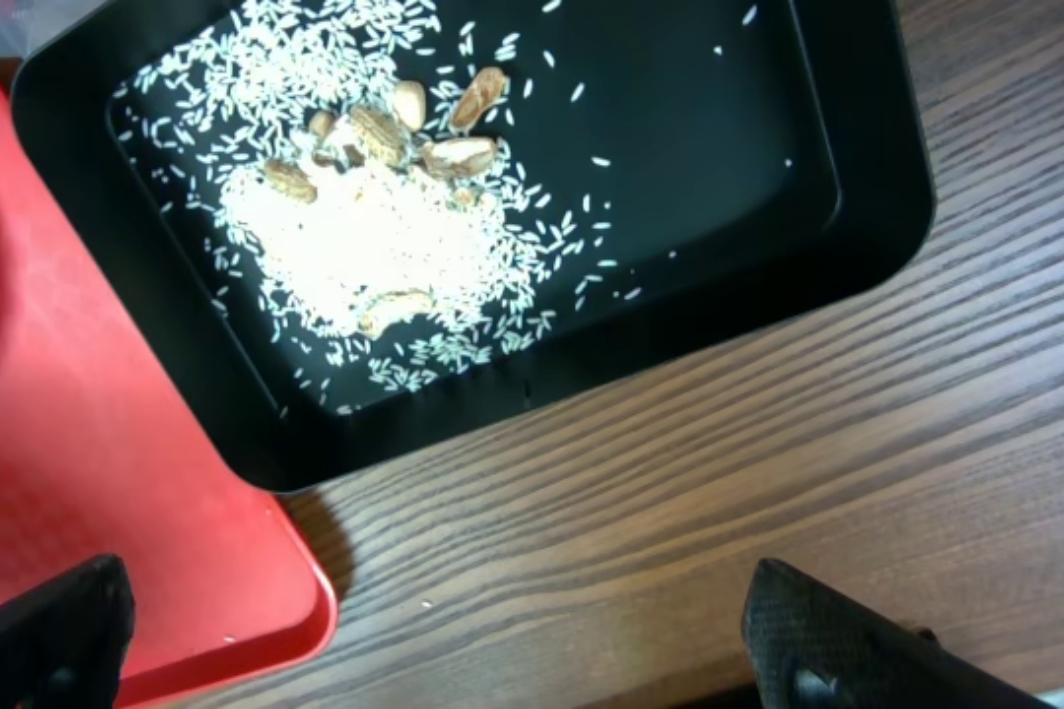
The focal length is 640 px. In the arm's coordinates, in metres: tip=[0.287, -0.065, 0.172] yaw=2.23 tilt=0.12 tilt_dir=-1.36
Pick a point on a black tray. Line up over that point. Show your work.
Black tray: at (761, 237)
Where the gripper would land: (489, 278)
Error right in the picture ≈ 0.102 m
Error up in the picture ≈ 0.019 m
Picture right, in the arm's axes = (cos(yaw), sin(yaw)) = (cos(2.23), sin(2.23)) = (-0.612, 0.790)
Picture up, in the arm's axes = (-sin(yaw), cos(yaw)) = (-0.790, -0.612)
Move = error right × picture right + error up × picture up = 0.102 × (-0.612, 0.790) + 0.019 × (-0.790, -0.612) = (-0.077, 0.069) m
New position = tip + move = (0.287, -0.065) + (-0.077, 0.069) = (0.210, 0.004) m
Distance to move = √((-0.077)² + 0.069²) = 0.103 m
Lined up to begin with (within 0.02 m)? 0.103 ≥ 0.02, so no
